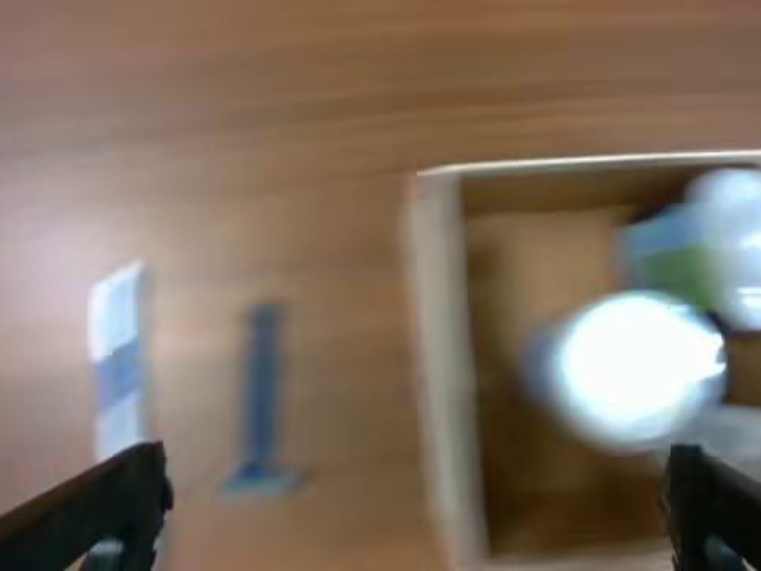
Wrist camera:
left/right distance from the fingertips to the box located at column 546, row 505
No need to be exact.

82 mm right

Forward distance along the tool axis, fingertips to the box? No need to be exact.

164 mm

